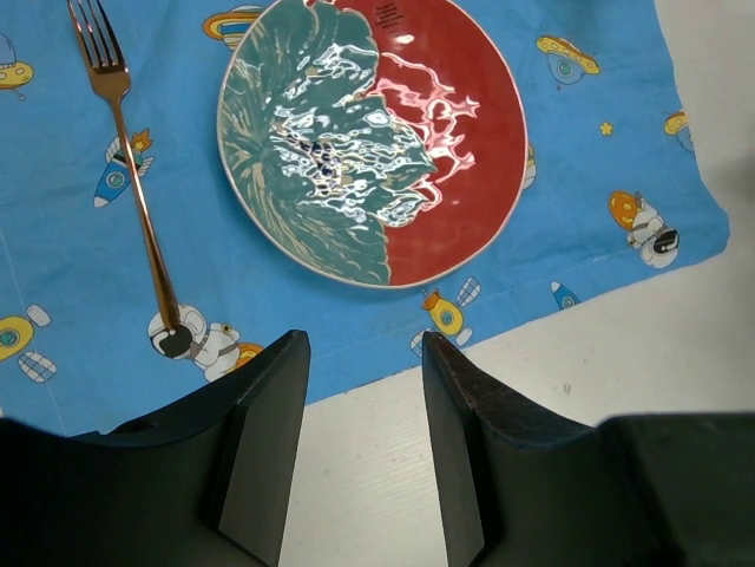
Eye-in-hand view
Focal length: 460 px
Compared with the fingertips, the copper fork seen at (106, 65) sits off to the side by 17 cm left.
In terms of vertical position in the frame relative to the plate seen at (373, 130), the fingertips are further down.
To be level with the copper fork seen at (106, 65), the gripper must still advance 22 cm.
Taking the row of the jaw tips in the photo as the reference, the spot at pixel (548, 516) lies below it.
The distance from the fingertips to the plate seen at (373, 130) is 22 cm.
